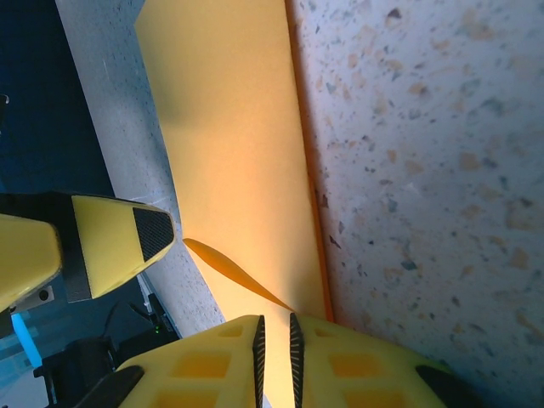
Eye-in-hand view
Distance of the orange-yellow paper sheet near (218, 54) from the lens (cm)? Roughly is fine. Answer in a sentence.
From the viewpoint of this photo, the orange-yellow paper sheet is 9 cm away.

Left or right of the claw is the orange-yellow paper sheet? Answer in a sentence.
The lateral correction needed for the orange-yellow paper sheet is to the left.

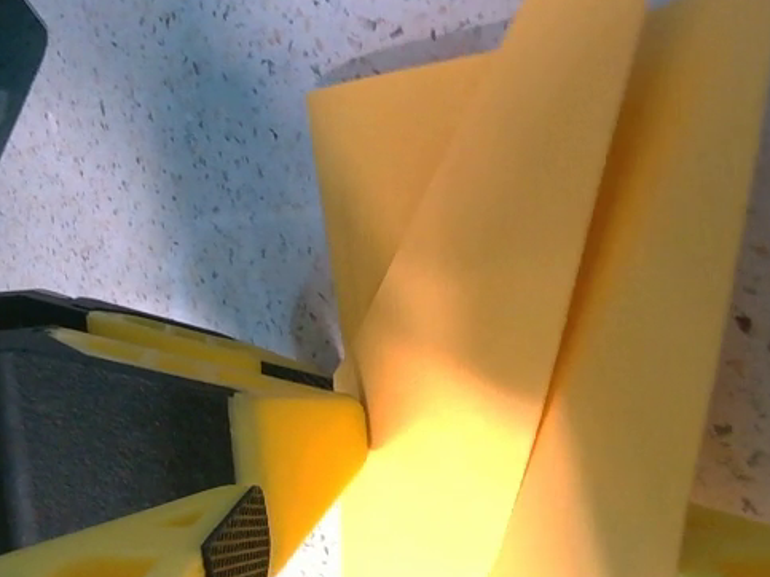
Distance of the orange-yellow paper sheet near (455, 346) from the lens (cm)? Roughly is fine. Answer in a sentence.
From the viewpoint of this photo, the orange-yellow paper sheet near (455, 346) is 11 cm away.

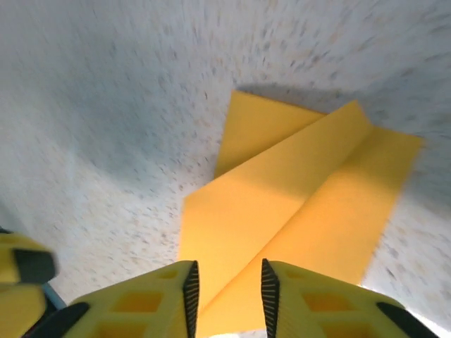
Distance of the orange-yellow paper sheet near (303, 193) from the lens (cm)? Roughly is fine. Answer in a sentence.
From the viewpoint of this photo, the orange-yellow paper sheet is 12 cm away.

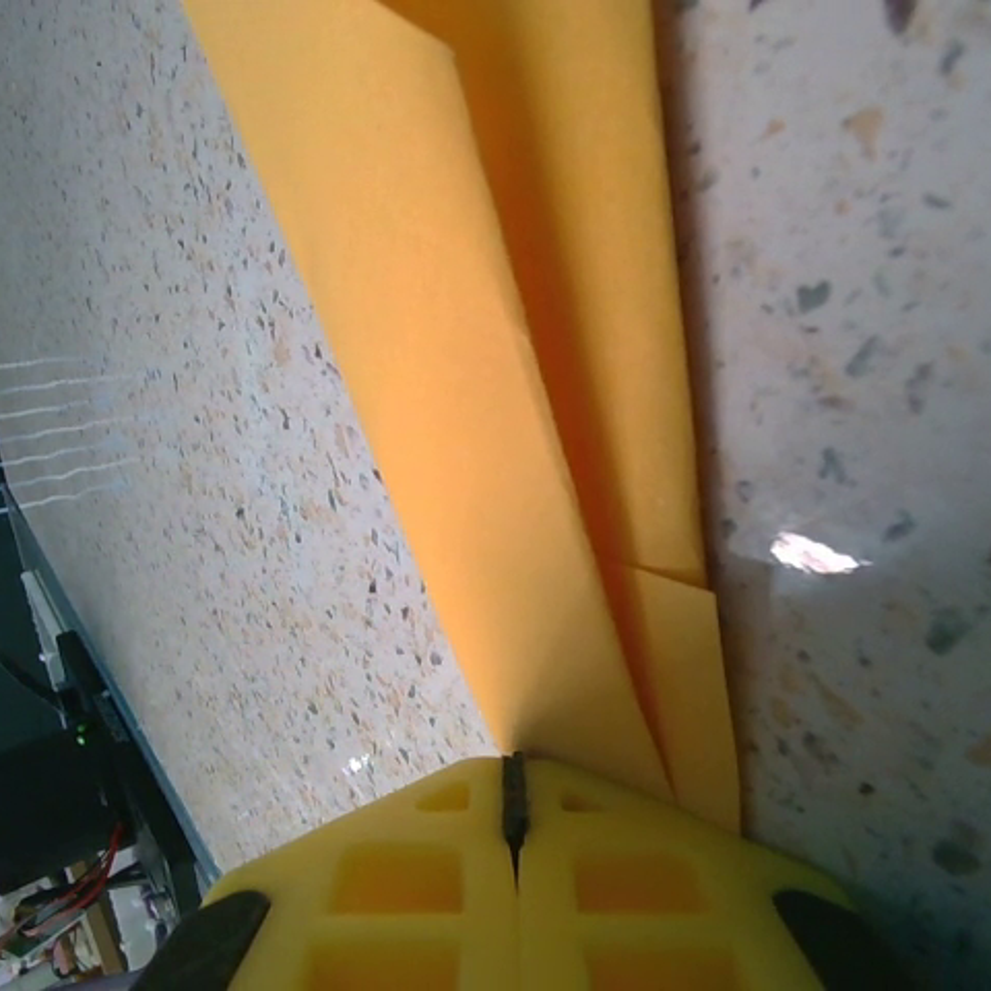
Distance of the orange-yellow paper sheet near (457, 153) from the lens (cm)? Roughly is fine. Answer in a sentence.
From the viewpoint of this photo, the orange-yellow paper sheet is 7 cm away.

